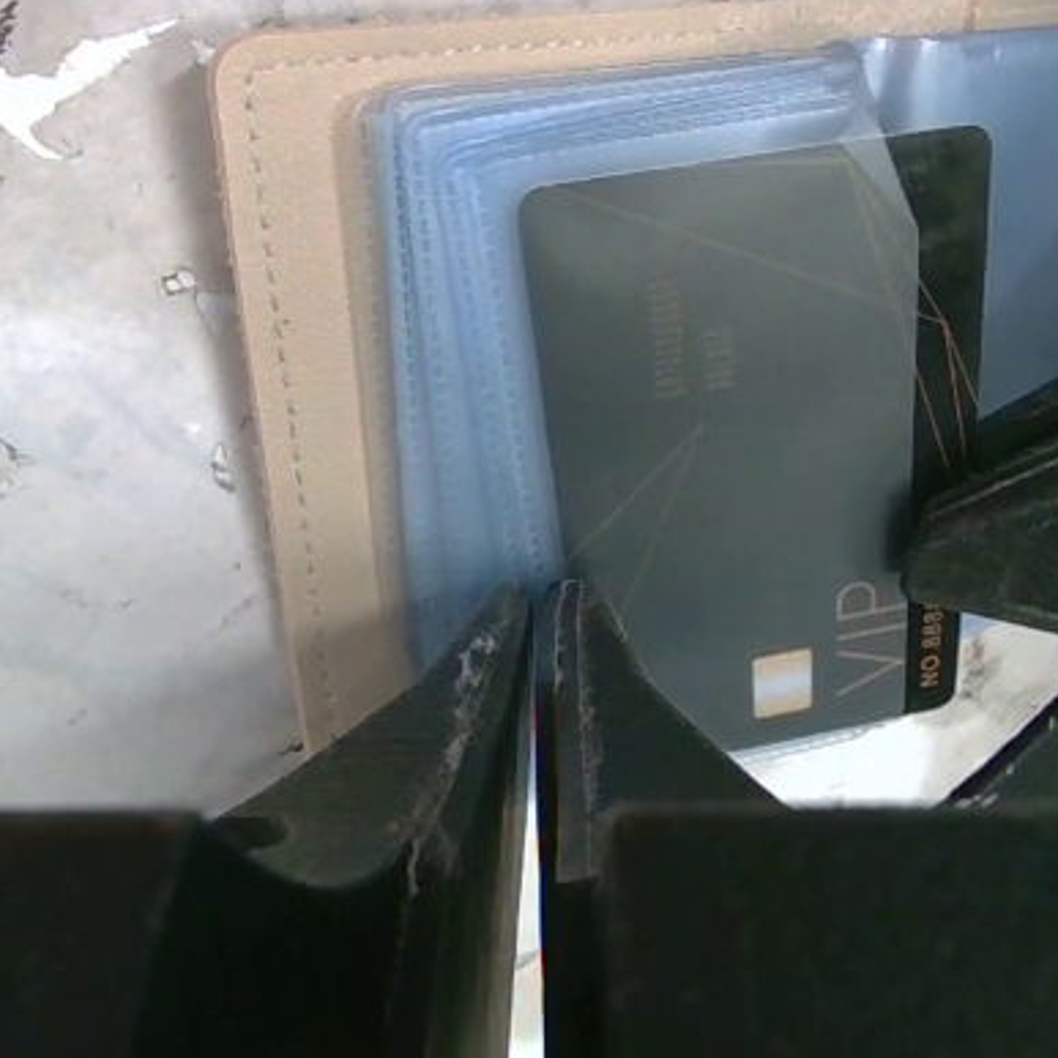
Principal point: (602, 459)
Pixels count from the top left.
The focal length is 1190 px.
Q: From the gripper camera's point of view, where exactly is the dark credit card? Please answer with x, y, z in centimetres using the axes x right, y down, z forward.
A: 1.8, -2.0, 14.0
